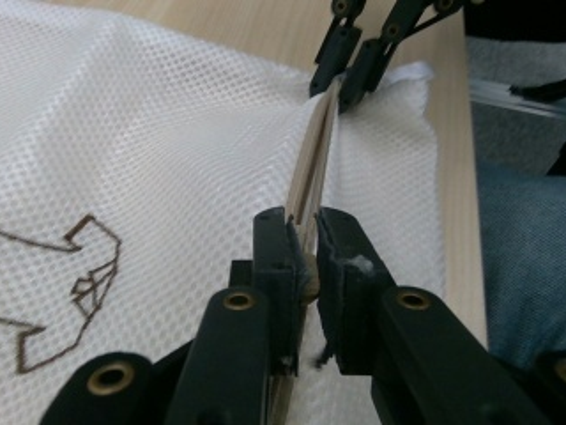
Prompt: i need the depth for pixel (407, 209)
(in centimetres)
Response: Approx. 17.6 centimetres

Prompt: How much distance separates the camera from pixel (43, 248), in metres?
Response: Approx. 0.147 metres

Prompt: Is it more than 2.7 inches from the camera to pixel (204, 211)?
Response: Yes

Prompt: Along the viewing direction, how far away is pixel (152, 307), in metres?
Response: Approx. 0.140 metres

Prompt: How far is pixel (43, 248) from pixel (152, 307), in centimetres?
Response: Approx. 5.1 centimetres

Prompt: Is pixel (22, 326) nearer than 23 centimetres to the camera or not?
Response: Yes

